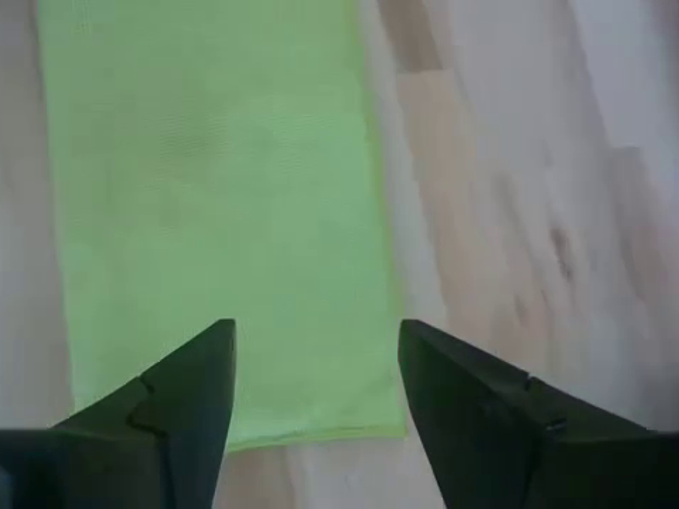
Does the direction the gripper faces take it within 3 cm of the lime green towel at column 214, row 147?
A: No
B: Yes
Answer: A
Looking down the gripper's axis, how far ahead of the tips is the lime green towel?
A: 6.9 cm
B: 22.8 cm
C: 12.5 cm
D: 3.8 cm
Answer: C
